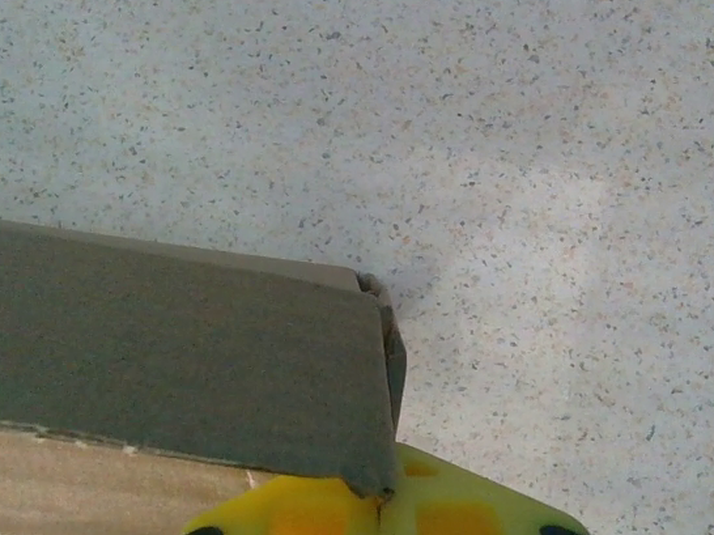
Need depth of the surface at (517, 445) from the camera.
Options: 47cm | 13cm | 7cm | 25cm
25cm
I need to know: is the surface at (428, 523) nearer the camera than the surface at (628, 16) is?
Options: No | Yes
Yes
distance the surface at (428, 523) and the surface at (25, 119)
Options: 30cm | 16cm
30cm
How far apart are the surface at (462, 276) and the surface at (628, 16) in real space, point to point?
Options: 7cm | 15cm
15cm
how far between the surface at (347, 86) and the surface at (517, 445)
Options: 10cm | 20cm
20cm
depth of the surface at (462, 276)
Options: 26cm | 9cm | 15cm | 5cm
26cm
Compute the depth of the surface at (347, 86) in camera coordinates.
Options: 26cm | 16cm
26cm
